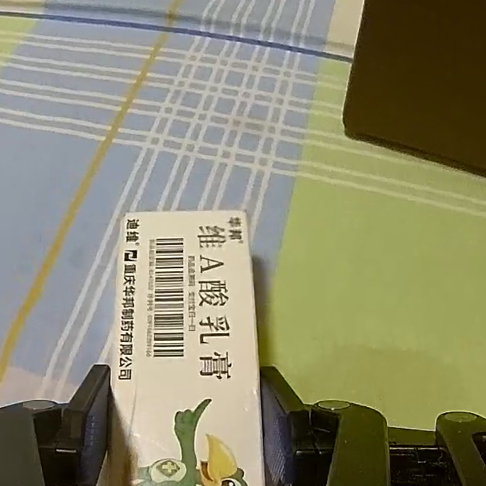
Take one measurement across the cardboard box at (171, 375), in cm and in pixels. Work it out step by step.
Physical span: about 3.5 cm
Opposite edges: (112, 378), (258, 373)
Apparent span = sqrt((258 - 112)^2 + (378 - 373)^2) = 146 px
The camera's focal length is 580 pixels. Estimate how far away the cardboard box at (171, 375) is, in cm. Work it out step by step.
Depth = focal length * physical span / apparent span = 580 * 3.5 / 146 = 13.9 cm
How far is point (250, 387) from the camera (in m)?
0.132
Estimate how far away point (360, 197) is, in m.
0.212
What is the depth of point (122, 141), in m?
0.232
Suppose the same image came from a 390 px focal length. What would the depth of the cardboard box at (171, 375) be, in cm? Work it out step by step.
Depth = focal length * physical span / apparent span = 390 * 3.5 / 146 = 9.3 cm
